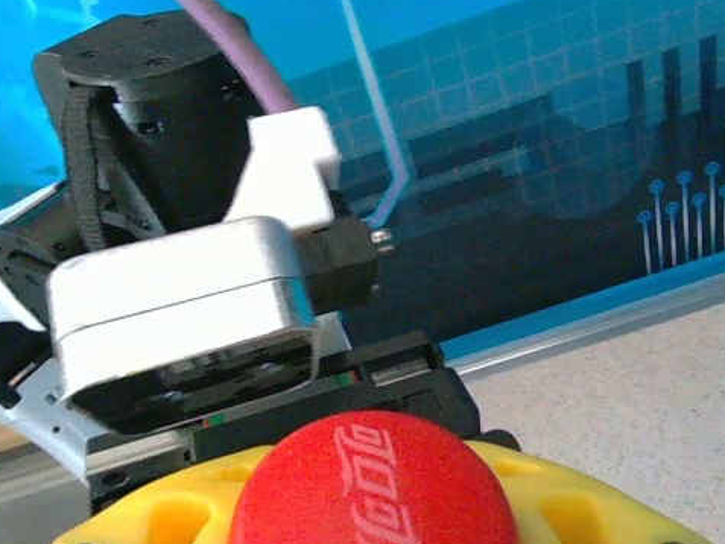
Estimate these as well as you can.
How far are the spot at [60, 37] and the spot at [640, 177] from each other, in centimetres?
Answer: around 68.3cm
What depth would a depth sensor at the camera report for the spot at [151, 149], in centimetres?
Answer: around 16.6cm
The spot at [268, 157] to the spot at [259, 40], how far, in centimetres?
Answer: around 54.4cm
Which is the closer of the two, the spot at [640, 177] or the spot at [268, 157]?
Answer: the spot at [268, 157]
